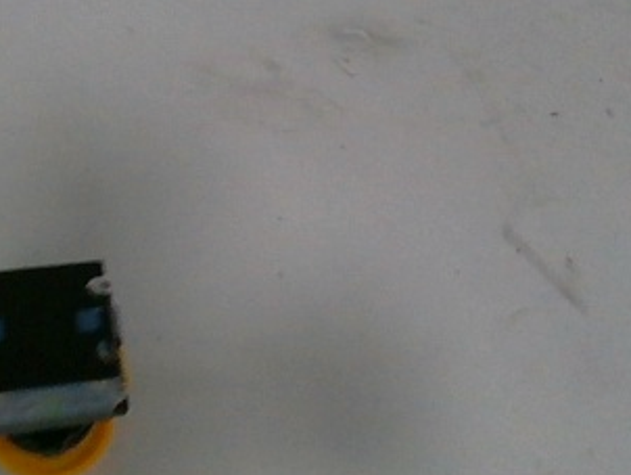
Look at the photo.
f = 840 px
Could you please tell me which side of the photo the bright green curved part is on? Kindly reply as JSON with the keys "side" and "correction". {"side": "left", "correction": "The curved part is yellow-orange, not bright green."}
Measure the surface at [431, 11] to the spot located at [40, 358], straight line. roughly 25.4 cm
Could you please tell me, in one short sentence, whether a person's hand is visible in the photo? No, there is no hand visible in the photo.
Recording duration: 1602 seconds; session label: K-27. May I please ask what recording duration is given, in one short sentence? The recording duration given is 1602 seconds.
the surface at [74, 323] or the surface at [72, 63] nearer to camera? the surface at [74, 323]
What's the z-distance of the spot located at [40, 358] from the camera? roughly 17.6 cm
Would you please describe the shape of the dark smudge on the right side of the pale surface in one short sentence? It is a thin, nearly straight diagonal streak.
